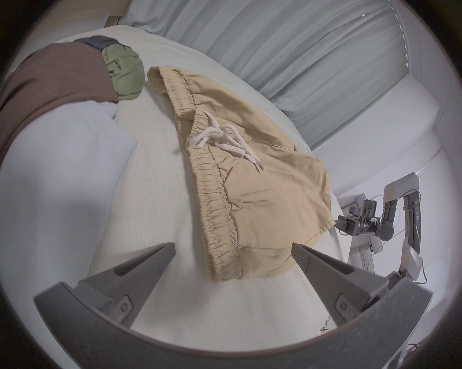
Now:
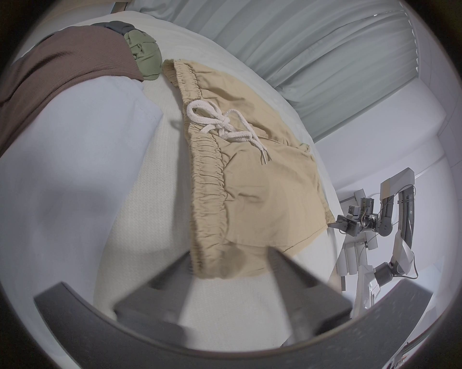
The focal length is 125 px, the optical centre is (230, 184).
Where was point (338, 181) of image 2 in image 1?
[339, 188]
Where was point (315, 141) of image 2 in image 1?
[311, 149]
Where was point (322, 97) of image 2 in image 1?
[317, 104]
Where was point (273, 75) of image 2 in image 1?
[267, 86]
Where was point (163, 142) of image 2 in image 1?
[136, 179]
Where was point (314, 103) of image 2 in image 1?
[309, 111]
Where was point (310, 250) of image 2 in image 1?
hidden
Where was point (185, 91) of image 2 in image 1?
moved
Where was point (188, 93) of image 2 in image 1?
moved
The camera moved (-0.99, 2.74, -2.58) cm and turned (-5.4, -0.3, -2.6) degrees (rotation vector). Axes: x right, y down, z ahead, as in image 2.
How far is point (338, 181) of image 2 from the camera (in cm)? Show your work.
In image 1: (339, 188)
Lens distortion: too large to triangulate
Depth ≈ 174.4 cm
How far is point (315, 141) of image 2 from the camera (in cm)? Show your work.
In image 1: (311, 149)
Lens distortion: too large to triangulate
Depth ≈ 180.9 cm
